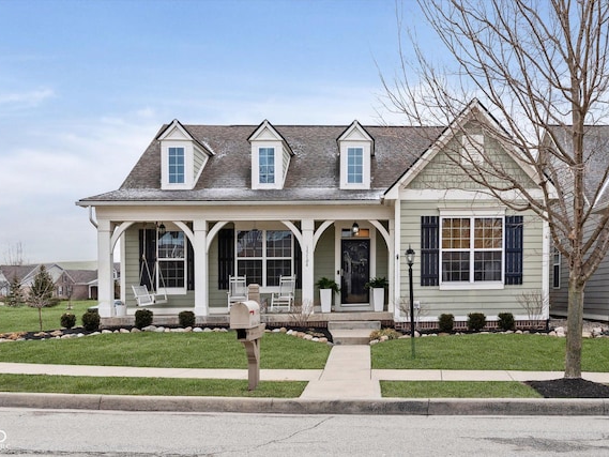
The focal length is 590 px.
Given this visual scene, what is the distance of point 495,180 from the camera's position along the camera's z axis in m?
15.2

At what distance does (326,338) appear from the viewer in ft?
45.4

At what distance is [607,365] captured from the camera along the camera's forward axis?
1009 centimetres

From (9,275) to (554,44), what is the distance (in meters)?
53.9

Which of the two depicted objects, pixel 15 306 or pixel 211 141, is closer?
pixel 211 141

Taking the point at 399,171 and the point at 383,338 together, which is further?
the point at 399,171

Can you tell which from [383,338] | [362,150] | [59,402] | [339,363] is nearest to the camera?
[59,402]

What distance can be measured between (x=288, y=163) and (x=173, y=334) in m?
6.60

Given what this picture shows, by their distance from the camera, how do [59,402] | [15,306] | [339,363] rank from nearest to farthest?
[59,402] → [339,363] → [15,306]

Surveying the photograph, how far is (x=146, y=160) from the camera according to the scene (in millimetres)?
18588

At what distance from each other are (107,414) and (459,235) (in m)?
10.2

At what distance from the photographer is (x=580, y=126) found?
8.11m

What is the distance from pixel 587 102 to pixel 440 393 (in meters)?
4.44

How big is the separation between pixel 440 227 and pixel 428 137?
21.8 ft

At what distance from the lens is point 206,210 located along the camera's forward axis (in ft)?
52.6

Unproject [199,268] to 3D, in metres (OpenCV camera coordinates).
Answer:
(-2.83, 1.07, 15.95)

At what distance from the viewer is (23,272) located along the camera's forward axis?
5588 cm

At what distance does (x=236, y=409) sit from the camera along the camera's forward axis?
7699 mm

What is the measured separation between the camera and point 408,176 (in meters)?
14.8

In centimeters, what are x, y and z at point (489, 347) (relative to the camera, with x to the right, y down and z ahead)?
(373, 239, 1185)

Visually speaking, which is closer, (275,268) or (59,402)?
(59,402)

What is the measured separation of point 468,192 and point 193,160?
305 inches

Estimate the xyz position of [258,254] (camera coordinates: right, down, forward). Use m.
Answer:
(-1.36, 0.76, 17.37)
